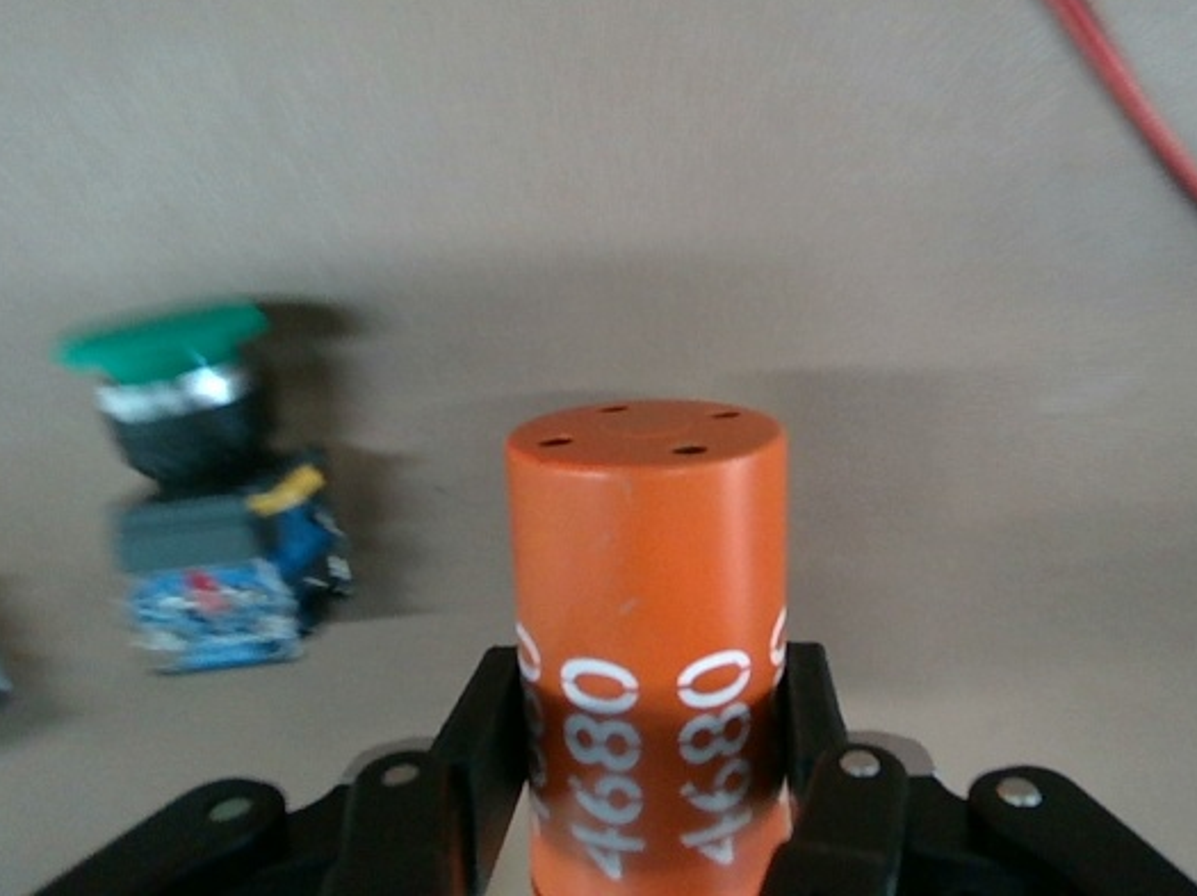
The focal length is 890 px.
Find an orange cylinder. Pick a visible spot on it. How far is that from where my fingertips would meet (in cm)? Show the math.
Where the fingertips would meet: at (656, 692), depth ~ 16.4 cm
Orange cylinder: at (646, 502), depth ~ 12.2 cm
Ahead = object depth - fingertip depth = 12.2 - 16.4 = -4.2 cm
Right of the fingertips ~ 0.1 cm
Down from the fingertips ~ -4.2 cm
Total distance = sqrt(ahead**2 + right**2 + down**2) = sqrt((-4.2)**2 + 0.1**2 + (-4.2)**2) = 5.9 cm
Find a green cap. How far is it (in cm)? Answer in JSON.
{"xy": [160, 347], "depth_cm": 18.1}
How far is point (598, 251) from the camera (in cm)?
19.6
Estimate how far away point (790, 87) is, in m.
0.19
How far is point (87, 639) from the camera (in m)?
0.23
